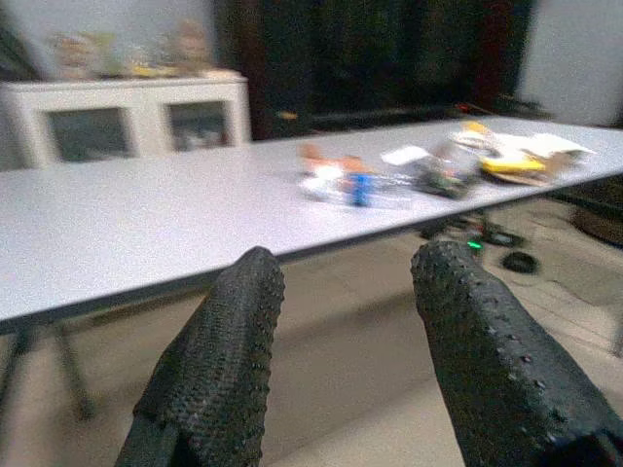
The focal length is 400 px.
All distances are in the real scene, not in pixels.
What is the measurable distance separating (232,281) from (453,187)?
0.598 m

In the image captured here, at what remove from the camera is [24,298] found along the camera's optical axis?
0.402 m

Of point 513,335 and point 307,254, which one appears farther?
point 307,254

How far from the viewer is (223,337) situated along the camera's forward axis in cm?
6.7

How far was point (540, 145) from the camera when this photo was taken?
0.826m

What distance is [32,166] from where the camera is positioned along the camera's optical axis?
1.205 meters

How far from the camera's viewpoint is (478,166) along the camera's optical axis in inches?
27.40

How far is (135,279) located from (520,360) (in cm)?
43.5

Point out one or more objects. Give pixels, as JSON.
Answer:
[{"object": "white cabinet", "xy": [136, 113]}]

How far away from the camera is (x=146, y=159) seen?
96.6 centimetres

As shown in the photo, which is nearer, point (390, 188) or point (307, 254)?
point (307, 254)

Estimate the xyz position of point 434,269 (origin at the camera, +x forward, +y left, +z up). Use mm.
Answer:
(91, -28, -8)

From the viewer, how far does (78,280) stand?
432 millimetres

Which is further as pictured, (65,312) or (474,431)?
(65,312)

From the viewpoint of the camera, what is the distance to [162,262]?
466 mm

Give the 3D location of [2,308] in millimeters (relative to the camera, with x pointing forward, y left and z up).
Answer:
(386, 307, -74)

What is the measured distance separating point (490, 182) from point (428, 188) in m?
0.133
